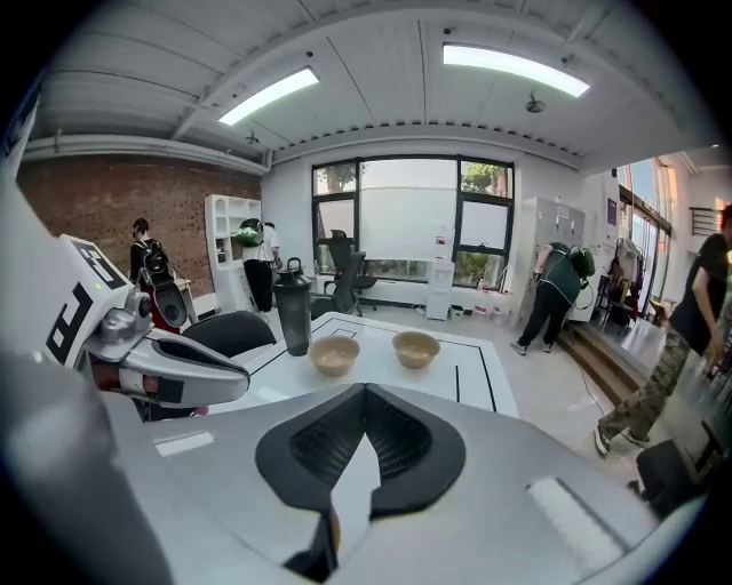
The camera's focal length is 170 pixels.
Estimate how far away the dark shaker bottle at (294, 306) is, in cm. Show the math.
Real size ≈ 8.0 cm
Endpoints: (277, 306), (310, 306)
Size in pixels = 310 - 277 = 33 px
Depth = focal length · real size / size in pixels = 170 · 8.0 / 33 = 41.2 cm
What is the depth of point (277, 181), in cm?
290.7
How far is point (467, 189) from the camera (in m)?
2.333
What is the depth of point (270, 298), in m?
2.649
